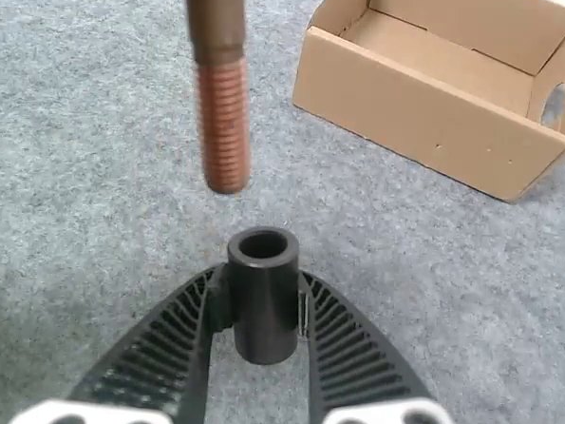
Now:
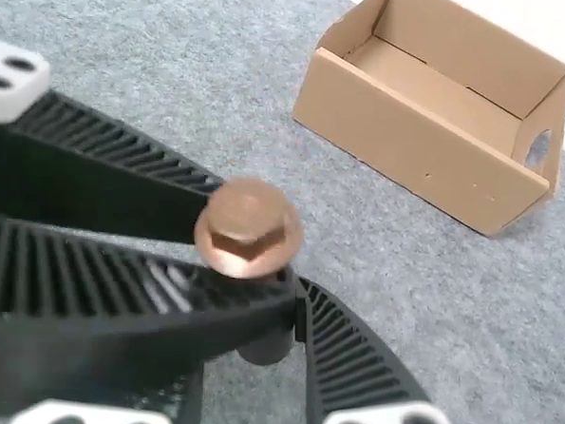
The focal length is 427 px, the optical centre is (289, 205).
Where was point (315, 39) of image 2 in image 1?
[308, 19]
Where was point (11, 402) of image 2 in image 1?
on the gripper
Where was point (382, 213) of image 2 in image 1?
[394, 190]
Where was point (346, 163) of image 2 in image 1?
[352, 143]
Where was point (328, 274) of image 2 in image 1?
[344, 259]
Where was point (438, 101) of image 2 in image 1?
[443, 67]
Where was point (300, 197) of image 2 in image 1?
[308, 183]
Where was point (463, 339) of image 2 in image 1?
[492, 311]
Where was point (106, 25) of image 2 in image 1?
[96, 33]
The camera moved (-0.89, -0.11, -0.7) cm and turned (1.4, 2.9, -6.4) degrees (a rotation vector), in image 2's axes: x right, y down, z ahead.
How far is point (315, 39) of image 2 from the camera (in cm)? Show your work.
Match in image 1: (308, 19)
Lens distortion: small
With the camera's turn undone = (308, 19) rotated by (-1.4, -2.9, 6.4) degrees = (306, 34)
Shift in x = 306 - 315 = -9 px, too small to triangulate
Depth by eye ≈ 43.1 cm
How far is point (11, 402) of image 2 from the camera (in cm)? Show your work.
Match in image 1: it moves with the camera, so can't triangulate
Depth by eye ≈ 6.4 cm
